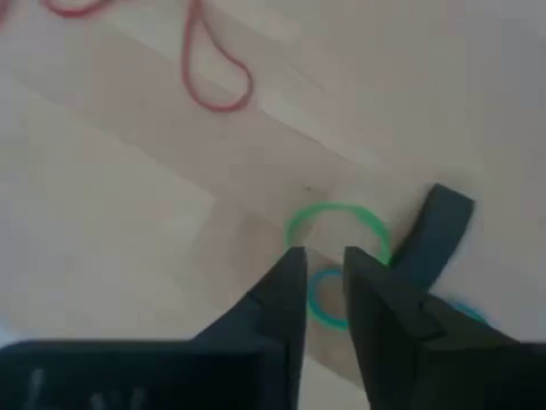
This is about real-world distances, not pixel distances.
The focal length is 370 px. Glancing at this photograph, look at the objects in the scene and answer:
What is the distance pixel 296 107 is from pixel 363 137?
3.5cm

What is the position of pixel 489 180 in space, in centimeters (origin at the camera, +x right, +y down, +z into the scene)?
(10.3, -1.2, 17.2)

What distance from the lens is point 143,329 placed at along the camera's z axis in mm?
185

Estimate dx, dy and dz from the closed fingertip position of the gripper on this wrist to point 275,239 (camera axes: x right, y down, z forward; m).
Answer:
(-0.012, -0.001, 0.071)

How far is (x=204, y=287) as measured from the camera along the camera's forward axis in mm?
183

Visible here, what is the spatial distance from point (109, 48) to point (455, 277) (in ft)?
0.66

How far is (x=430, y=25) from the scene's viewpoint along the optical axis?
0.17 metres

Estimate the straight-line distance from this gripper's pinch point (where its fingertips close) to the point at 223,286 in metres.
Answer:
0.09

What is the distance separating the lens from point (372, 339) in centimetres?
7.9

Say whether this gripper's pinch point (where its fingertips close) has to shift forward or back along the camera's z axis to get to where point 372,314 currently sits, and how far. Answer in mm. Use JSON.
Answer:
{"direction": "back", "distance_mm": 31}

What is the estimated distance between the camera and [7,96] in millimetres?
186

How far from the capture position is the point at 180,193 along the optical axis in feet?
0.60

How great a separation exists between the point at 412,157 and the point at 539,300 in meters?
0.09

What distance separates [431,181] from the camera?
174 millimetres

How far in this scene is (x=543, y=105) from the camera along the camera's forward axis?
170 millimetres

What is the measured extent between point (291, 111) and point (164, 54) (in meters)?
0.07

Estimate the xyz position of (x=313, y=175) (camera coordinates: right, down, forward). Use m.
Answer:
(0.020, -0.014, 0.178)

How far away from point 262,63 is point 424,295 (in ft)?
0.46

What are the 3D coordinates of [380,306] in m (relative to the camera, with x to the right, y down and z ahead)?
(0.022, 0.020, 0.073)

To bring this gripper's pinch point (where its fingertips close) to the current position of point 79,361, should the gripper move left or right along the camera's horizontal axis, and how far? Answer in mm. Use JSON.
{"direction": "left", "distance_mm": 31}

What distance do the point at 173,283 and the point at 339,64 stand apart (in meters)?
0.13

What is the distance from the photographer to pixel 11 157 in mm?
187
